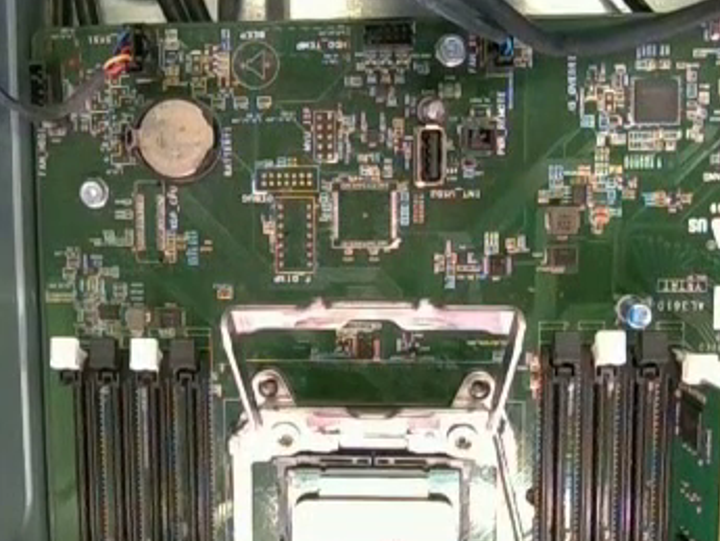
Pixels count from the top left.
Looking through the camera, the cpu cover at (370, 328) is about 22 cm away.
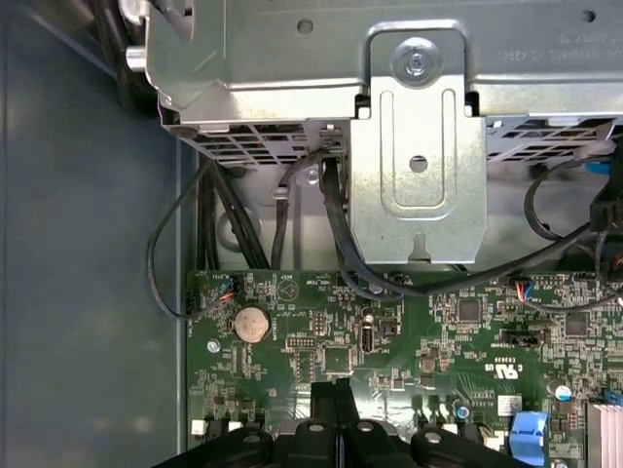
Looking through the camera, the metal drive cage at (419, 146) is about 14 cm away.
